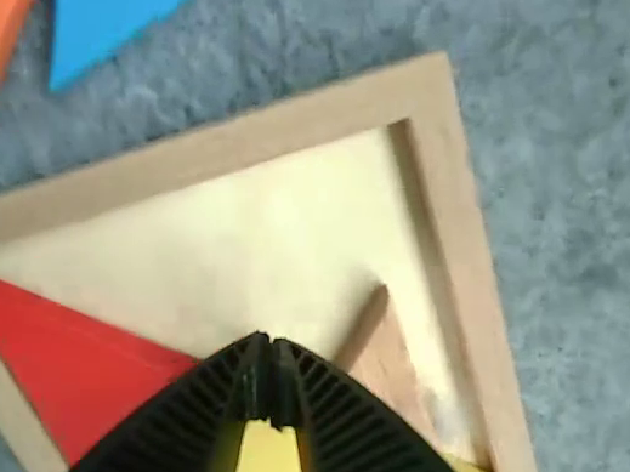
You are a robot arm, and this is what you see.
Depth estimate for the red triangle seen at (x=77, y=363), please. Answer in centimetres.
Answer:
12.2 centimetres
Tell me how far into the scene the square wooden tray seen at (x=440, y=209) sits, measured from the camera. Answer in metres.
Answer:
0.114 metres
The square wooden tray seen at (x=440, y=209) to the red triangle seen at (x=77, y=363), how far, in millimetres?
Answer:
86 millimetres
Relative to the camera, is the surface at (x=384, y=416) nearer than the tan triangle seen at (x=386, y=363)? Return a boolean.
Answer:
true
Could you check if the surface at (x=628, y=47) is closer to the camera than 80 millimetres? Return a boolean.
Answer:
false
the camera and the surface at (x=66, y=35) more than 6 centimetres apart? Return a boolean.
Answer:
true
